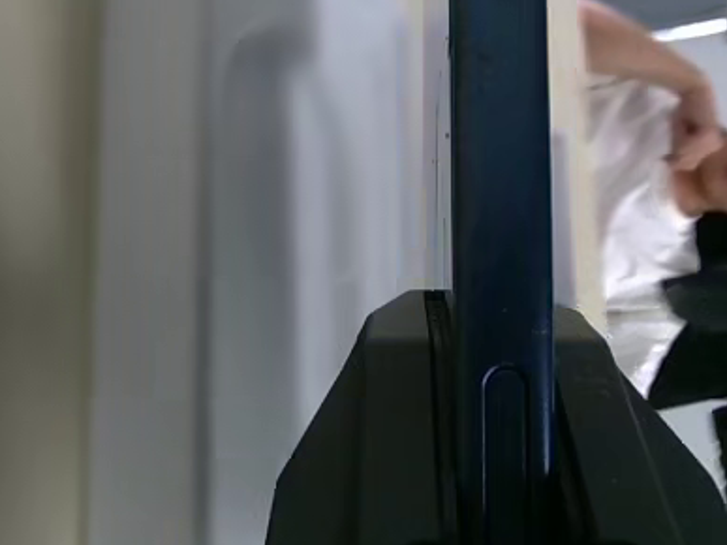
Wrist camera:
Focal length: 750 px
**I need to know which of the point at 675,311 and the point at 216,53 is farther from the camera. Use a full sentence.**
As for the point at 675,311 and the point at 216,53, the farther away is the point at 675,311.

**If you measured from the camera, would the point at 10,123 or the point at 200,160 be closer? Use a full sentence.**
From the camera's viewpoint, the closer of the point at 10,123 and the point at 200,160 is the point at 10,123.

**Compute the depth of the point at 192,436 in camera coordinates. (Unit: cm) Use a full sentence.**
The camera is separated from the point at 192,436 by 12.4 cm.

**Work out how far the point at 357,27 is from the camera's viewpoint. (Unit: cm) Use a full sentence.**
The distance from the camera to the point at 357,27 is 20.7 cm.

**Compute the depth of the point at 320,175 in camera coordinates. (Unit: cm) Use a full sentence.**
The picture puts the point at 320,175 at a depth of 18.2 cm.

